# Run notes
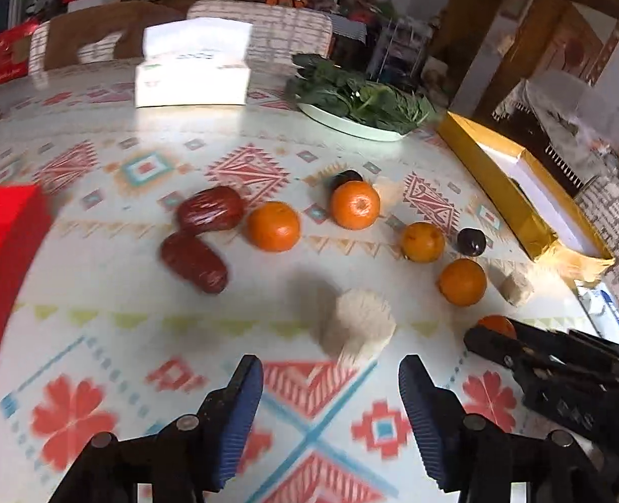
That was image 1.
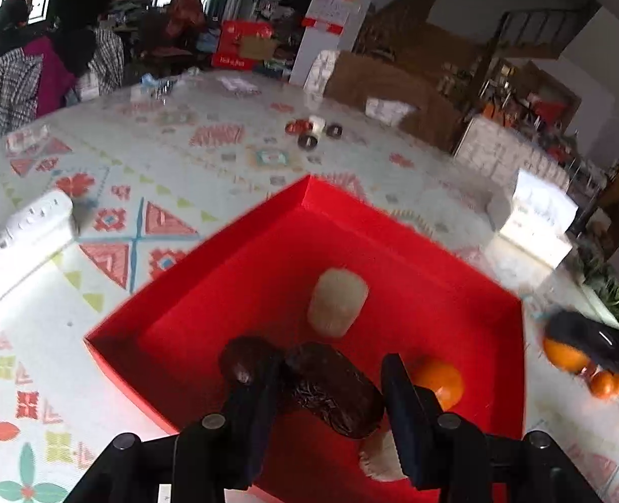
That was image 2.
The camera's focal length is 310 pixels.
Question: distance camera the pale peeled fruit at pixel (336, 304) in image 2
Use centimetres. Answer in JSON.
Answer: {"answer_cm": 17.9}

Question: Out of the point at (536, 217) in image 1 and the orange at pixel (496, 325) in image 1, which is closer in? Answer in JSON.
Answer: {"answer": "orange at pixel (496, 325) in image 1"}

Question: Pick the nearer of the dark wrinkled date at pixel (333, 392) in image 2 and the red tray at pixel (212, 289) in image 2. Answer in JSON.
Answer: {"answer": "dark wrinkled date"}

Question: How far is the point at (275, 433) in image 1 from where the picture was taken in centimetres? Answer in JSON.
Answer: {"answer_cm": 12.9}

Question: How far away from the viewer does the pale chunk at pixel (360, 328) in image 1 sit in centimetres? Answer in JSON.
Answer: {"answer_cm": 14.4}

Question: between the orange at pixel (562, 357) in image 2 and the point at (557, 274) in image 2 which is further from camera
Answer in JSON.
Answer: {"answer": "point at (557, 274) in image 2"}

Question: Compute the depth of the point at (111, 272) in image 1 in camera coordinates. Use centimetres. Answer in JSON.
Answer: {"answer_cm": 16.5}

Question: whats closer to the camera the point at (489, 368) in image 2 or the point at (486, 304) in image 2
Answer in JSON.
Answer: {"answer": "point at (489, 368) in image 2"}

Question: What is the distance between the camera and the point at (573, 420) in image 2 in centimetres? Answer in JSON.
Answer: {"answer_cm": 18.3}

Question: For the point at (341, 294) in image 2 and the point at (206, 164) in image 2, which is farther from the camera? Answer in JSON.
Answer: {"answer": "point at (206, 164) in image 2"}

